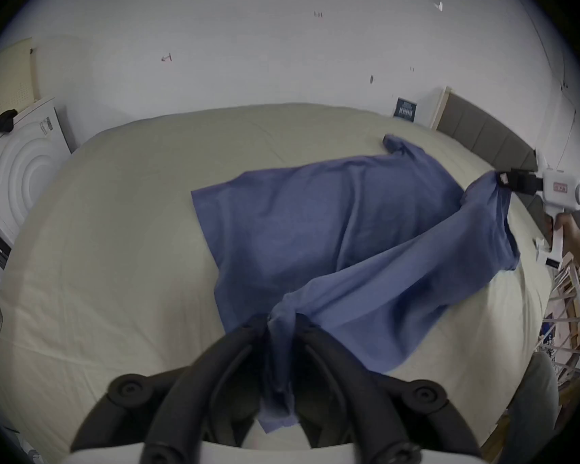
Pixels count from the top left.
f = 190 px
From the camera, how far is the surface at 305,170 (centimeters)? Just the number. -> 30.7
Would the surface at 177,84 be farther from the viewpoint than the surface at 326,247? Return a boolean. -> True
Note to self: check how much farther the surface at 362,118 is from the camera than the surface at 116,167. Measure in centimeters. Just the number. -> 36.0
